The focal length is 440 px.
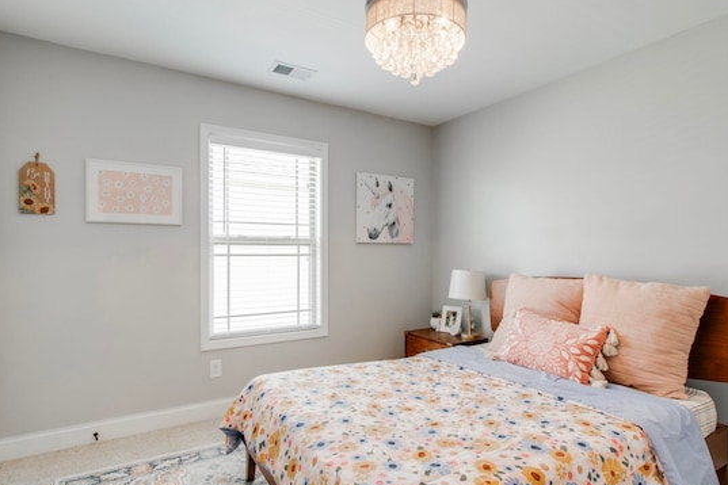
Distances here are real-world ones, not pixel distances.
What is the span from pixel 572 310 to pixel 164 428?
2774 millimetres

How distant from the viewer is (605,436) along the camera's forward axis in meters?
1.56

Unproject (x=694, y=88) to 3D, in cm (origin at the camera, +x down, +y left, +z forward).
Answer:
(-85, -184, 245)

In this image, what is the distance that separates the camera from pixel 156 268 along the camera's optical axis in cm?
296

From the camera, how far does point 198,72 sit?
307cm

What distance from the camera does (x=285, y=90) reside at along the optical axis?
3.37m

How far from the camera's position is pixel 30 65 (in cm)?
261

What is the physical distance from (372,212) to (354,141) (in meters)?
0.63

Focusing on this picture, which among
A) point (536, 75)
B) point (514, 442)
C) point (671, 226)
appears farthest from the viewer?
point (536, 75)

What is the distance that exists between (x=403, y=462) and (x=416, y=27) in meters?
1.50

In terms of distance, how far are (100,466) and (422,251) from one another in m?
2.98

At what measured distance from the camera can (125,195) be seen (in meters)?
2.85

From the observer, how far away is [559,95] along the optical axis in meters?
3.15

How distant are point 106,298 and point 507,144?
313 centimetres

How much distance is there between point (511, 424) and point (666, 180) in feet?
6.00

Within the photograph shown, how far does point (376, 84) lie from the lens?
3.26 meters

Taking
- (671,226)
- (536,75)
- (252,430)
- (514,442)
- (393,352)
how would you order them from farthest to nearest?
(393,352) → (536,75) → (671,226) → (252,430) → (514,442)

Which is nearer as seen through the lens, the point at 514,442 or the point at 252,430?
the point at 514,442

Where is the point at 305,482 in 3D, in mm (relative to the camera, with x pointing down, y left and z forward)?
(801, 194, 1429)

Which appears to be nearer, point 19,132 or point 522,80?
point 19,132

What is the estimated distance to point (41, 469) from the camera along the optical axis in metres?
2.40

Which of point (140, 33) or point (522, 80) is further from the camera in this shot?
point (522, 80)

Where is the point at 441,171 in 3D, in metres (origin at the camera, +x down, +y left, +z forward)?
(-0.68, -0.74, 4.18)
